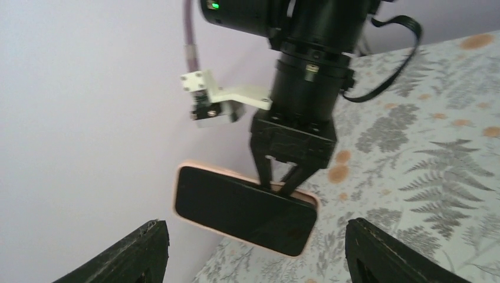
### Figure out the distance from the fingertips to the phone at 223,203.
17.7 centimetres

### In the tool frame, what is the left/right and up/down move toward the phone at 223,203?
left by 3.3 centimetres and down by 10.0 centimetres

